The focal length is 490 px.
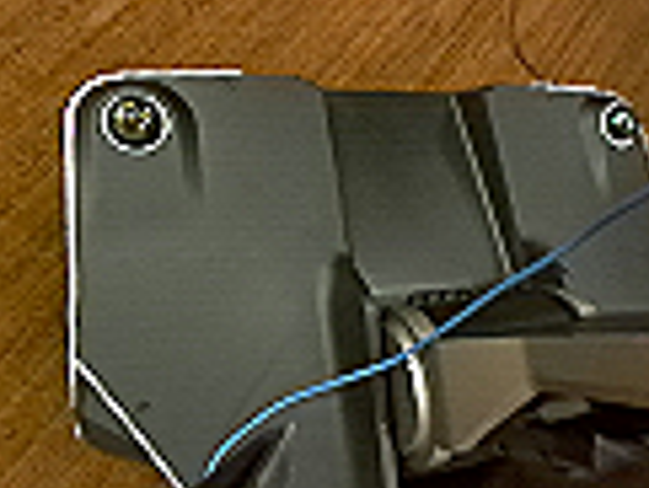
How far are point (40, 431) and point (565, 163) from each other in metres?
0.697

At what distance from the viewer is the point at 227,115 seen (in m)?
0.440

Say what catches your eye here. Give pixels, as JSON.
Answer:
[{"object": "blue cable", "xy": [549, 260]}]

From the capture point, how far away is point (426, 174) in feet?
1.688

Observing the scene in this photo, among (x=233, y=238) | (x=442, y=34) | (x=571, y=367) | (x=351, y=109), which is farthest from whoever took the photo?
(x=442, y=34)

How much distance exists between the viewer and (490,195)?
1.699ft

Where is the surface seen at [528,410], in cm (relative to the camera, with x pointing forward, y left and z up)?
(29.5, -12.8, -10.4)

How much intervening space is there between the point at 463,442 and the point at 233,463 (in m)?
0.244

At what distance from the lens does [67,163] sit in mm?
399

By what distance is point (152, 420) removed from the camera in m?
0.371

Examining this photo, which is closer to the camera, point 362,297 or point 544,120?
point 362,297

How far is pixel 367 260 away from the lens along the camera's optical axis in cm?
45.7

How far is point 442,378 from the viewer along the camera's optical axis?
319 millimetres

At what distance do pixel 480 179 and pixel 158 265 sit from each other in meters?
0.342

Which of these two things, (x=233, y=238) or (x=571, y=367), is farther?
(x=233, y=238)

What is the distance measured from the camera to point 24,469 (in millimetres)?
582

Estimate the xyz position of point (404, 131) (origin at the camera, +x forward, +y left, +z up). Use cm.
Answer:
(52.5, -8.8, 12.3)

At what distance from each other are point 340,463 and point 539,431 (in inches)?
6.11
